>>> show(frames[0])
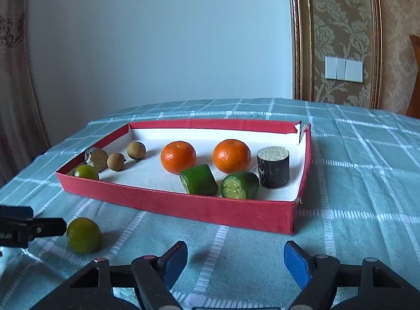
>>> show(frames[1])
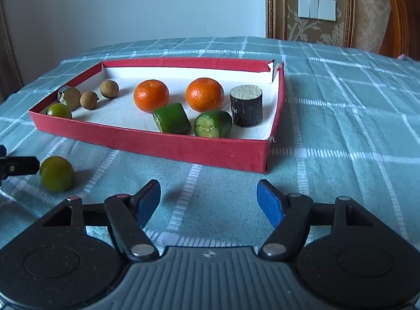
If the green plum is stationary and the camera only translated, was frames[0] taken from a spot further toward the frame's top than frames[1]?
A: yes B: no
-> A
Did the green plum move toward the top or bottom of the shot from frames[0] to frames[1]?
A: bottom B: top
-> B
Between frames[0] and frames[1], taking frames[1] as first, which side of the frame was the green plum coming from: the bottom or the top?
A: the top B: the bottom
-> A
